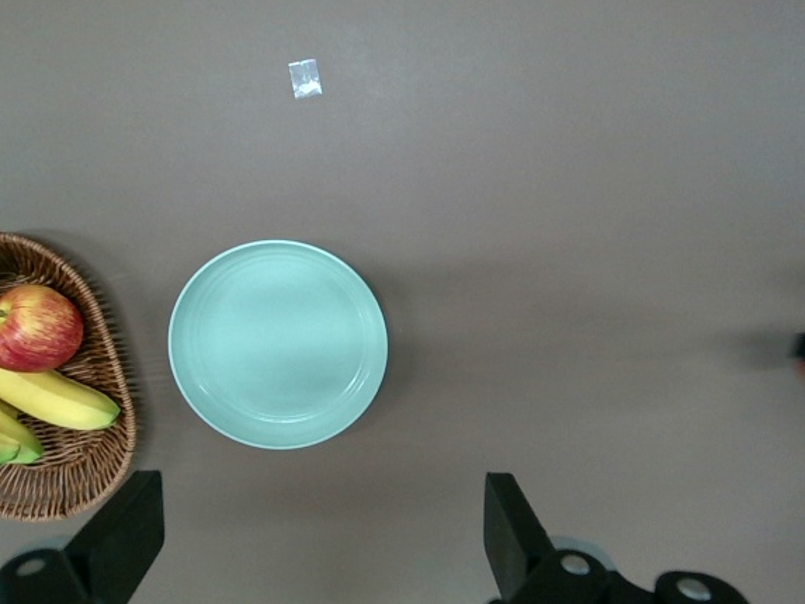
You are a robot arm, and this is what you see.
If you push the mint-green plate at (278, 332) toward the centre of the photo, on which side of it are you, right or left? left
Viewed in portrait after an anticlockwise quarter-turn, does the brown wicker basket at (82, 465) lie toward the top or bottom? bottom
